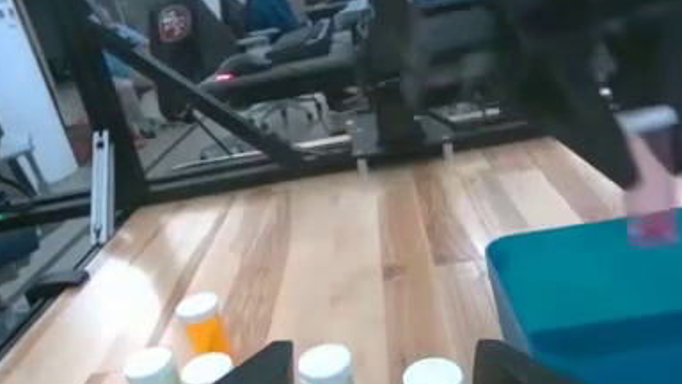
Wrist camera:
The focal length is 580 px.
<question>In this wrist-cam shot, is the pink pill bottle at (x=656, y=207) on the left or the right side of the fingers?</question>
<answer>Right.</answer>
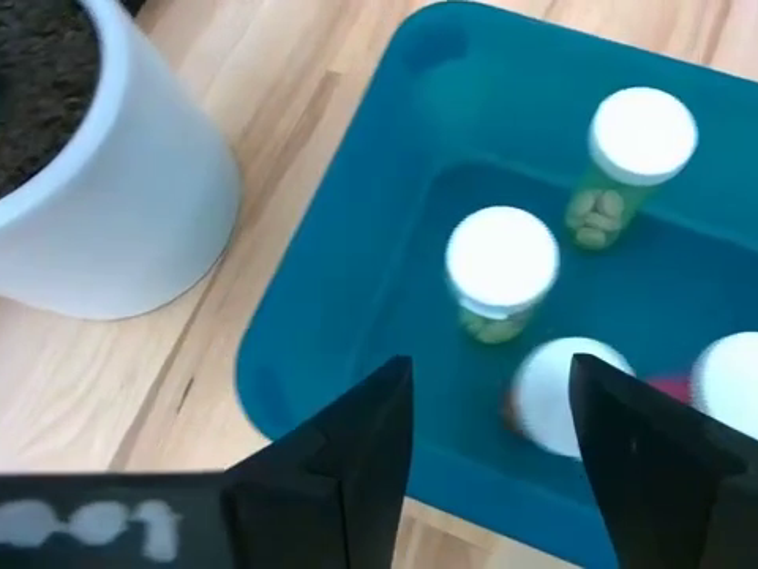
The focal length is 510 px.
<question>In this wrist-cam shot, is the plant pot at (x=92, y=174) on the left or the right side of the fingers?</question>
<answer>Left.</answer>
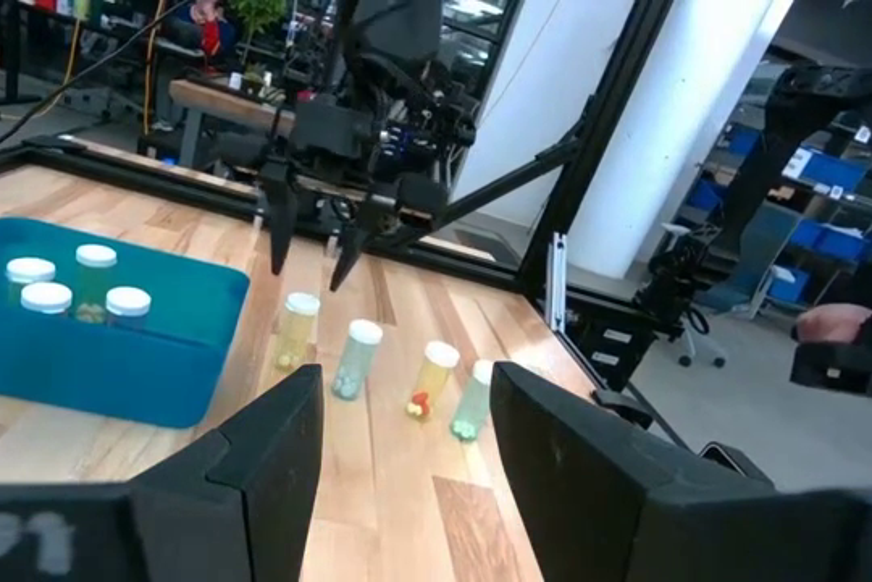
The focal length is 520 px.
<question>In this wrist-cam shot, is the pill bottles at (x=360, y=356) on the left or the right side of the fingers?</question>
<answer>Left.</answer>
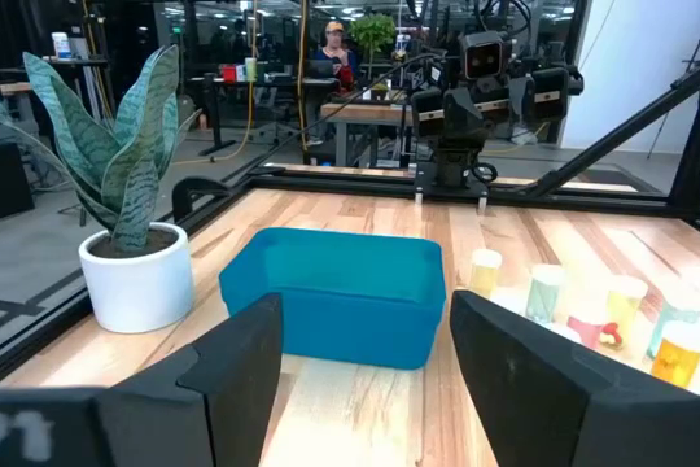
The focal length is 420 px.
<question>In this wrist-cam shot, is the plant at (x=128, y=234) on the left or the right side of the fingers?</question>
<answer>Left.</answer>
